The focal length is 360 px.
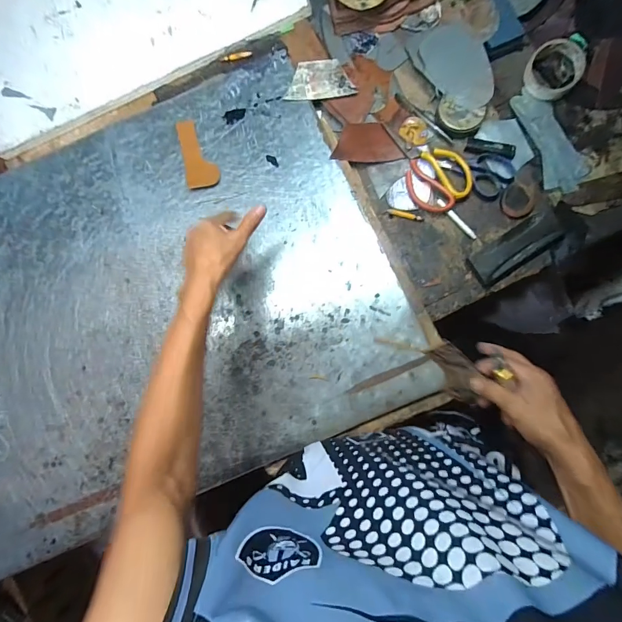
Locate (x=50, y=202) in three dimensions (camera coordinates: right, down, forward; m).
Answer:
(-0.450, -0.188, 0.616)

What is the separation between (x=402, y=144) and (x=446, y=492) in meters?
0.520

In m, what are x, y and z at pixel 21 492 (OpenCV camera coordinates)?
(-0.451, 0.282, 0.554)

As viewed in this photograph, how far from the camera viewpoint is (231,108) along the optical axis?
61.6 centimetres

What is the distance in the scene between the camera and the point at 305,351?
0.550 meters

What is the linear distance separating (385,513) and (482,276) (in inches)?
15.59

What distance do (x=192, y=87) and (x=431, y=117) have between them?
0.419m

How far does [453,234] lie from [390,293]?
0.153 meters

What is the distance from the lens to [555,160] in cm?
60.4

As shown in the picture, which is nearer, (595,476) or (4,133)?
(595,476)

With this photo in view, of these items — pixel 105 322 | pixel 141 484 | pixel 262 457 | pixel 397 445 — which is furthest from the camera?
pixel 105 322

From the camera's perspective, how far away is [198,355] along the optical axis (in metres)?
0.417

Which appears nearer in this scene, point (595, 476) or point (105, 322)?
point (595, 476)

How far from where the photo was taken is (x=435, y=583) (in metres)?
0.230

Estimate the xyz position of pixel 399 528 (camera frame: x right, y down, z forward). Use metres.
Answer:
(0.071, 0.174, 0.285)

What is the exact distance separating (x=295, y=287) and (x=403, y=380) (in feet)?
0.715

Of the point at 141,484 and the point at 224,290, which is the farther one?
the point at 224,290

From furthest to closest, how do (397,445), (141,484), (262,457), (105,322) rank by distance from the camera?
(105,322)
(262,457)
(397,445)
(141,484)

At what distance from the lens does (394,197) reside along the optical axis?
1.955ft

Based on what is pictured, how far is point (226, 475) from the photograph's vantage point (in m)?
0.531

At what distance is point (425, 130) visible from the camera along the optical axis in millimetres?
600

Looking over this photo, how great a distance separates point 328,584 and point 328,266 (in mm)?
415

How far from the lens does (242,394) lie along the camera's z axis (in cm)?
55.1
